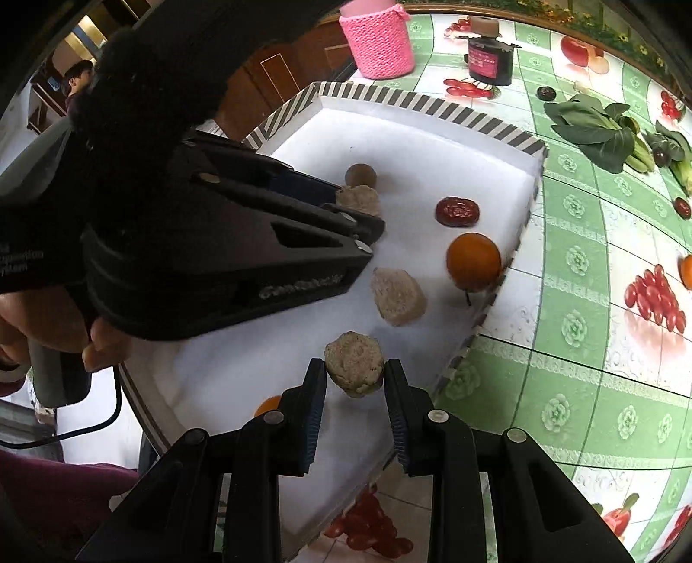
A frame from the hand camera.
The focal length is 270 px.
Question: Check whether the distance from the camera to the point at column 248, row 152 exceeds 20cm. (yes/no)
Answer: No.

Question: Which one is farther, camera-wise: the point at column 528, row 199 or the point at column 513, row 482?
Answer: The point at column 528, row 199.

Question: Could you estimate how far the point at column 305, row 118 is from the camera?
Answer: 22.5cm.

Question: Estimate depth: the point at column 359, row 324.
Answer: 15.7cm.

